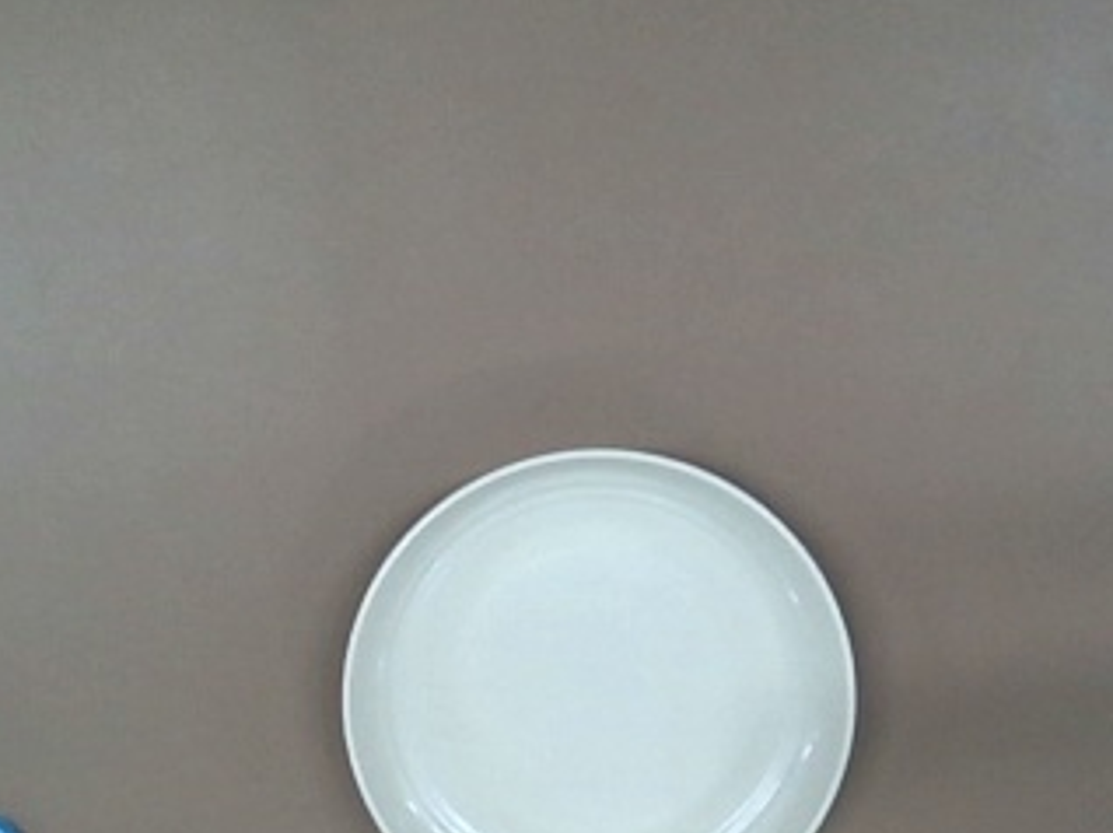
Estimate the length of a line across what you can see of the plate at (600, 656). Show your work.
Actual size ≈ 19.7 cm
Edges: (344, 700), (852, 700)
Size in pixels = 852 - 344 = 508 px
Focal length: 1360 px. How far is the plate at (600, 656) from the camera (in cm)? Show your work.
Depth = focal length · actual size / size in pixels = 1360 · 19.7 / 508 = 52.7 cm
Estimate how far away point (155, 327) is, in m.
0.526
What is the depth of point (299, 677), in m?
0.546
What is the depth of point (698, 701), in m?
0.542
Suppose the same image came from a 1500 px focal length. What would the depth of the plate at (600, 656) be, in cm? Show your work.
Depth = focal length · actual size / size in pixels = 1500 · 19.7 / 508 = 58.2 cm
